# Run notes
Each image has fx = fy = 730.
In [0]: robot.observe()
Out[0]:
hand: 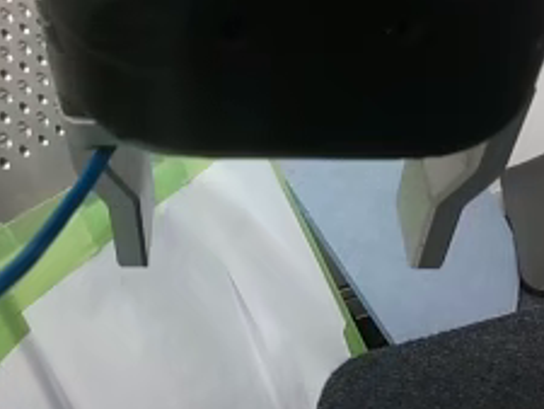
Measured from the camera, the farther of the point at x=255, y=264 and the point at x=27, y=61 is the point at x=255, y=264.
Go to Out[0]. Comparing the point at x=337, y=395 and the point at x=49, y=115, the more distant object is the point at x=337, y=395.
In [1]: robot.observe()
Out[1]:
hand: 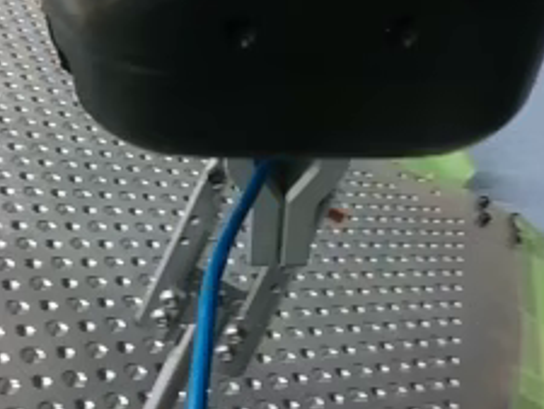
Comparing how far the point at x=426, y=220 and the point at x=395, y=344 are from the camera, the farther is the point at x=426, y=220.
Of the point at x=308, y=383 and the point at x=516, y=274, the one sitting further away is the point at x=516, y=274.
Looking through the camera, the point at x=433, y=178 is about 0.651m away.
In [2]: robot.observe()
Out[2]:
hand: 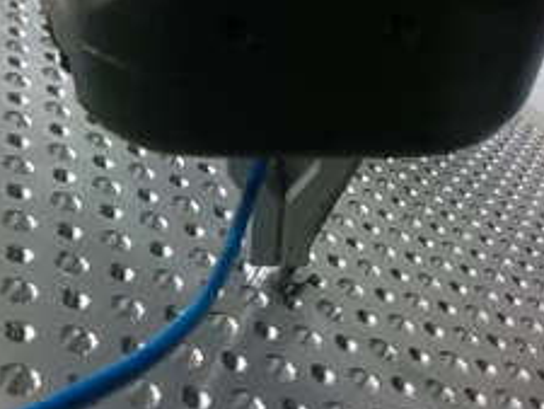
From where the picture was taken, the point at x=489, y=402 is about 0.234m away.
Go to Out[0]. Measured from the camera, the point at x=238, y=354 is 0.565m away.
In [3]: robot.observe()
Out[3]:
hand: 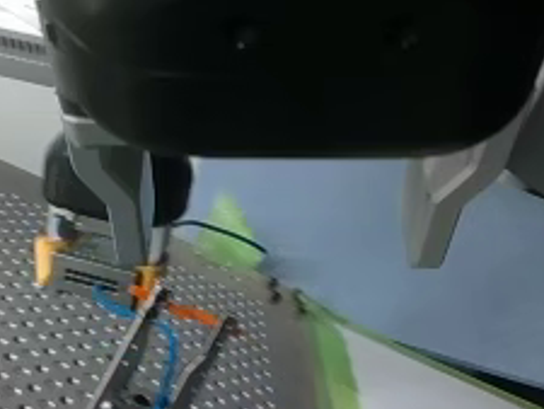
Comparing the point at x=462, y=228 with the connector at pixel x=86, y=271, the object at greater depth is the point at x=462, y=228.
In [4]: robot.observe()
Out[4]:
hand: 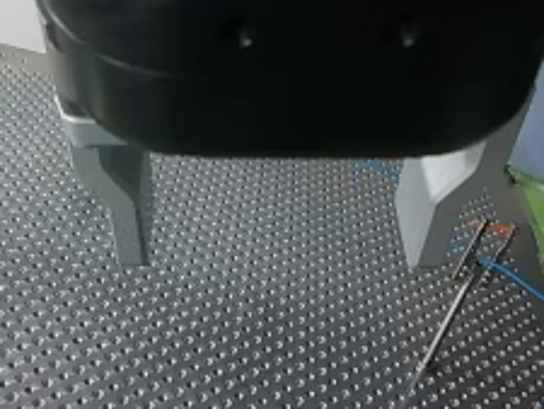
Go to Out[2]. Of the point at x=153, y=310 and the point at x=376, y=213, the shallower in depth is the point at x=153, y=310.
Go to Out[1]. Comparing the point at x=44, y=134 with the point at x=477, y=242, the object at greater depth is the point at x=477, y=242.
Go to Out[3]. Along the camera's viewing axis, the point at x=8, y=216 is 0.591m out.
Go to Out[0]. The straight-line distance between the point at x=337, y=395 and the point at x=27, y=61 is 0.448m.
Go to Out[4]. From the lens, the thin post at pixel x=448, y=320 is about 0.656m away.
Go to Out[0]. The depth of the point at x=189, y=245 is 0.532m.
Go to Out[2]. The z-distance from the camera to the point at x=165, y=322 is 0.194m.
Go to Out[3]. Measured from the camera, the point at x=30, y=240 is 0.573m away.
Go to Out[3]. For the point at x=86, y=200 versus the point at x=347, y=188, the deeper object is the point at x=347, y=188.
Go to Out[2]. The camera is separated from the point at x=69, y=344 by 0.174m.
